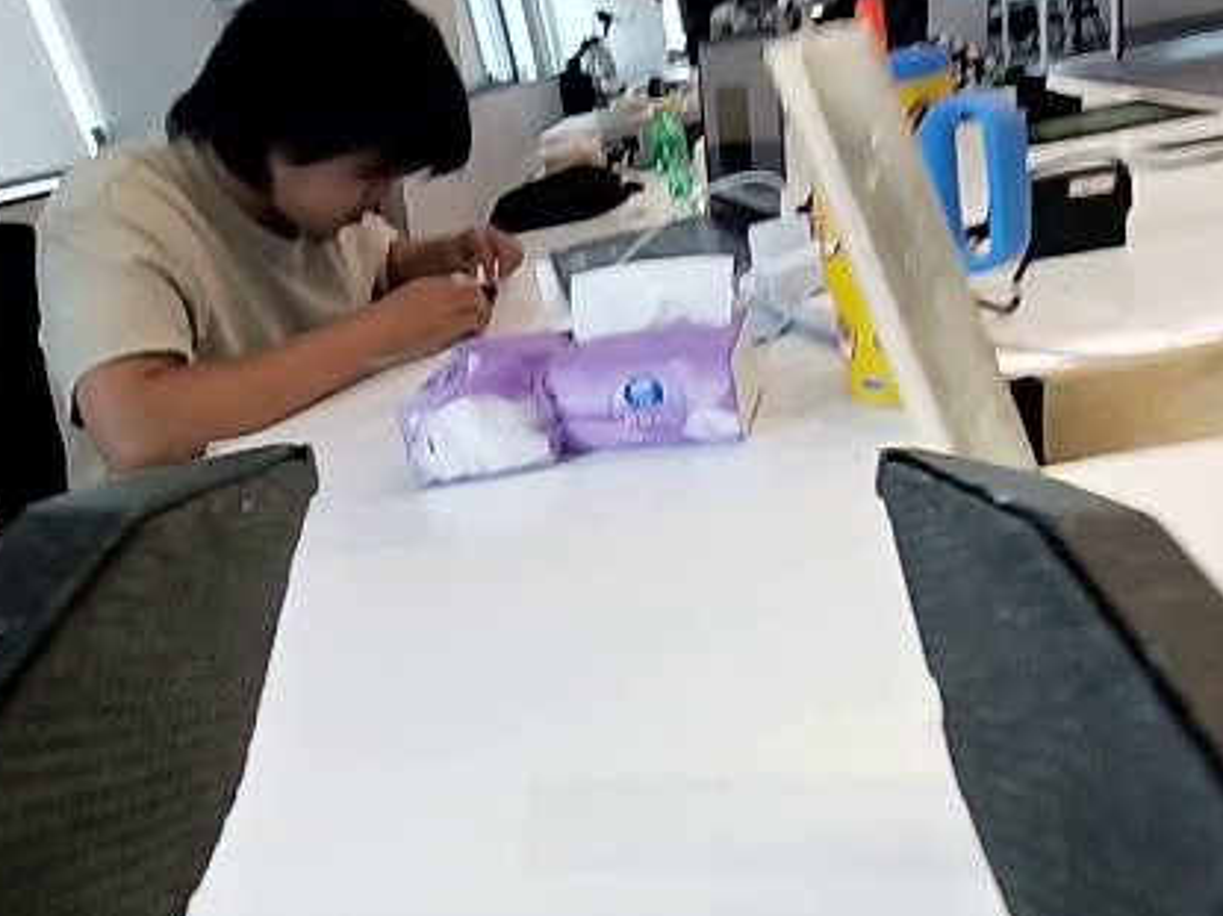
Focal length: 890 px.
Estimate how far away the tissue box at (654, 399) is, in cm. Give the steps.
Physical size ≈ 6.8 cm
Endpoints: (645, 334), (661, 442)
Apparent size = √((661 - 645)² + (442 - 334)²) = 109 px
Depth = focal length × physical size / apparent size = 890 × 6.8 / 109 = 55.5 cm
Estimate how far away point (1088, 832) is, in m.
0.061
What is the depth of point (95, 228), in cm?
79.6
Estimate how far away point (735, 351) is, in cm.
54.3
